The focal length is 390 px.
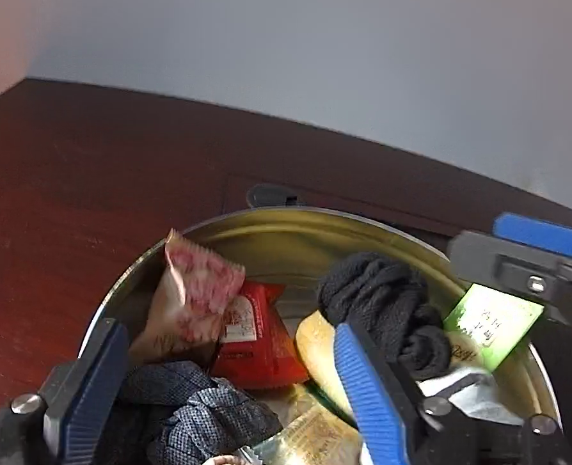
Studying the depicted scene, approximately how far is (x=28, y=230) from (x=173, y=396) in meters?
0.199

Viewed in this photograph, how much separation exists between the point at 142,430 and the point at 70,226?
19.2cm

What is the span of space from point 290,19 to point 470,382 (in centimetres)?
46.9

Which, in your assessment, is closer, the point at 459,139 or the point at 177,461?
the point at 177,461

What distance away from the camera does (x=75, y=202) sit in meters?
0.304

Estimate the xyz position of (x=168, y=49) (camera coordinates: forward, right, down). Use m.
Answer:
(0.483, -0.157, -0.255)

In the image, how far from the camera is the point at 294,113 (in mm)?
552

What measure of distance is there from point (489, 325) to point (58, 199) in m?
0.348

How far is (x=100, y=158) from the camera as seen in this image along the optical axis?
363 mm

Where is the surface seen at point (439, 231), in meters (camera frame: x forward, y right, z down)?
(0.427, 0.177, 0.000)

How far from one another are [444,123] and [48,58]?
0.618 meters

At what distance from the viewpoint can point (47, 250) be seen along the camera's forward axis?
0.255 metres

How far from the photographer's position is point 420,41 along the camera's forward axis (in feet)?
1.582

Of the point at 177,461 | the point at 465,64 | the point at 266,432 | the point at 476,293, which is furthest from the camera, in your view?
the point at 465,64

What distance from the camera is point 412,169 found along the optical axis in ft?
1.777

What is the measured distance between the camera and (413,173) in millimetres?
530

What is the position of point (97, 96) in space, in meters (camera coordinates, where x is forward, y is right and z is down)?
(0.478, -0.259, -0.192)

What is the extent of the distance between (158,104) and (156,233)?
269 millimetres

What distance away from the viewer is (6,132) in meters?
0.356

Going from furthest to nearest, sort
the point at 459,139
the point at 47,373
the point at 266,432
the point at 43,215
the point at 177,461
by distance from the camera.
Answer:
the point at 459,139, the point at 43,215, the point at 47,373, the point at 266,432, the point at 177,461

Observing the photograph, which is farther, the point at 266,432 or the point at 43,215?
the point at 43,215

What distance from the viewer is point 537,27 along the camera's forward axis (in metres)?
0.453

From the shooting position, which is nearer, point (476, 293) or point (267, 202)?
point (476, 293)
